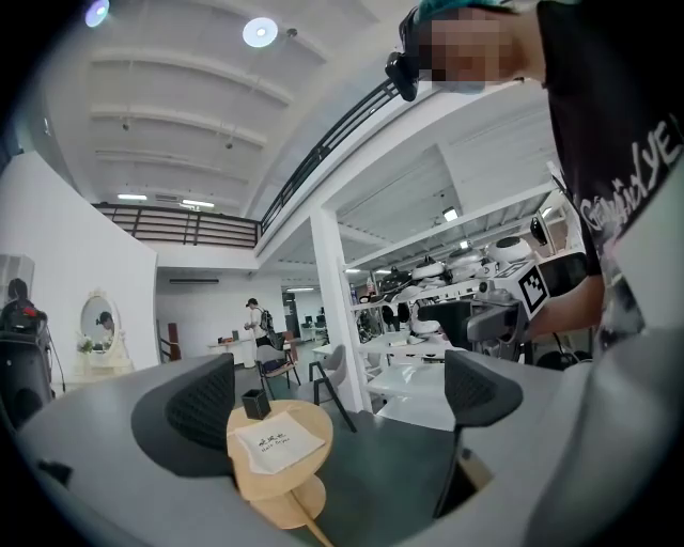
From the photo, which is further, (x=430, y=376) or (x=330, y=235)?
(x=330, y=235)

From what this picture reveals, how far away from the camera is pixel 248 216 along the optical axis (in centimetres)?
517.5

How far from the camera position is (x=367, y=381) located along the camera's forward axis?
62.27 inches

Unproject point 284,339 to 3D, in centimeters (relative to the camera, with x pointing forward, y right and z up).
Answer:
(415.5, -167.3, -174.5)

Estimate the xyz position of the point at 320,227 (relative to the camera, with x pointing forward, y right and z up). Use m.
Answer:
(1.823, -0.294, 0.572)

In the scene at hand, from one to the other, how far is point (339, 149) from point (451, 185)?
1.79 m

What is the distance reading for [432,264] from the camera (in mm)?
1221

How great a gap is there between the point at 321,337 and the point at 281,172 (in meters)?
6.81

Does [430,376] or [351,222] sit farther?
[351,222]

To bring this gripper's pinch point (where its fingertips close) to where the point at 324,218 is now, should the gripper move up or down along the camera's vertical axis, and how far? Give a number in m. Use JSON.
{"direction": "up", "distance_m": 0.738}

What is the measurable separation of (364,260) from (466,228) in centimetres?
94.9

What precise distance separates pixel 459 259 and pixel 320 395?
1.53m

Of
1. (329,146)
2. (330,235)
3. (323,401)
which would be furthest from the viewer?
(329,146)

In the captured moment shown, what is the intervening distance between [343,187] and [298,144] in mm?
4096

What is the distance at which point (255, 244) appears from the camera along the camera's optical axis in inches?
147.44

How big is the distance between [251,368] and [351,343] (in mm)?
3506

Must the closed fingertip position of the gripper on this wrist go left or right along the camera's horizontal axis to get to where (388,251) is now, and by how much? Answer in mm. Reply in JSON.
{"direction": "right", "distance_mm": 370}

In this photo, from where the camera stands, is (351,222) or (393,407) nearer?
(393,407)

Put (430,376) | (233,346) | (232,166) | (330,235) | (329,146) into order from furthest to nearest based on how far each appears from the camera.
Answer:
(232,166) → (233,346) → (329,146) → (330,235) → (430,376)

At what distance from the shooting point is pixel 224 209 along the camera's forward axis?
5.66m

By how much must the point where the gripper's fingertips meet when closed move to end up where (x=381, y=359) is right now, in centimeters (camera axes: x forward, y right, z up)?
(190.5, 47.0, -107.1)

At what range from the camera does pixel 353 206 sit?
239.4 centimetres

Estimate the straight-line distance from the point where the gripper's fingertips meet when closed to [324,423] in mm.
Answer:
680

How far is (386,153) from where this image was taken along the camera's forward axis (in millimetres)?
1223

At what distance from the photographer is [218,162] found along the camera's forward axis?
12.682 ft

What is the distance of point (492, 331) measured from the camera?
138mm

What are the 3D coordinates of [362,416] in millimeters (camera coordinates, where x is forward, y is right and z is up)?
(1360, 179, -1449)
